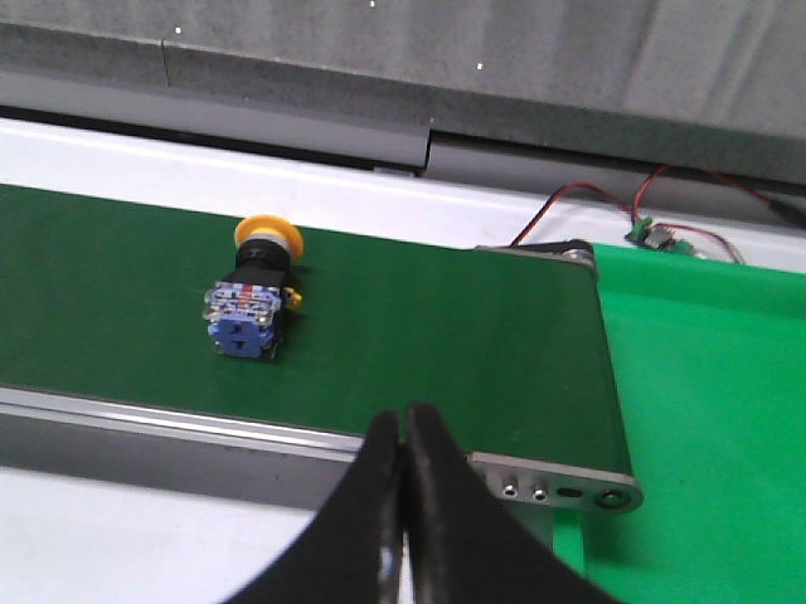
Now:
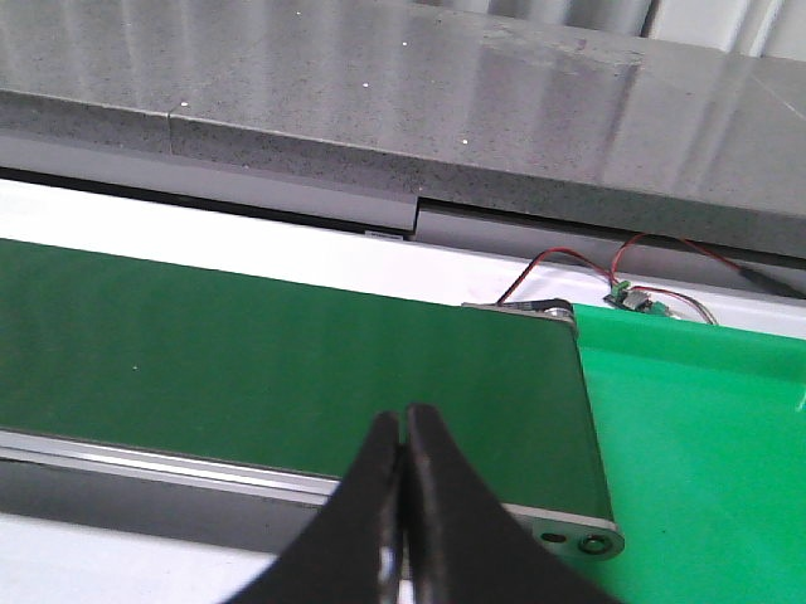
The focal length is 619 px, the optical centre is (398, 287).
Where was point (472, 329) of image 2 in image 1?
[487, 274]
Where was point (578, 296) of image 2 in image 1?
[598, 235]
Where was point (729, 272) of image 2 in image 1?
[759, 206]
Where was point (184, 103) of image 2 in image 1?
[178, 29]
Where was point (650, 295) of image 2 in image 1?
[674, 232]
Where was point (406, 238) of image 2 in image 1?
[417, 175]
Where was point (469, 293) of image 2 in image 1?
[483, 235]
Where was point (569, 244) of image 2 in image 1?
[591, 178]
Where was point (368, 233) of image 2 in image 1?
[377, 170]
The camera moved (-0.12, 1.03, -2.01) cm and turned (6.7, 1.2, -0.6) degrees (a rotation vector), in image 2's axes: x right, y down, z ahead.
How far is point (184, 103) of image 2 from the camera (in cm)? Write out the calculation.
In image 1: (178, 29)
Lens distortion: small
Without the rotation = (178, 29) rotated by (-6.7, -1.2, 0.6) degrees = (175, 107)
Parallax in x = 175 - 184 = -9 px, too small to triangulate
Depth: about 56.3 cm
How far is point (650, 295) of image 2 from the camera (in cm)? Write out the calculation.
In image 1: (674, 232)
Lens distortion: small
Without the rotation = (674, 232) rotated by (-6.7, -1.2, 0.6) degrees = (658, 307)
Parallax in y = 307 - 295 = 12 px
Pixels from centre = 307 - 287 = 20 px
Depth = (focal length * move down - pixels from centre * move ahead) / parallax = (619 * 1.03 - 20 * (-2.01)) / 12 = (637.57 - (-40.2)) / 12 = 677.77 / 12 = 56.5 cm
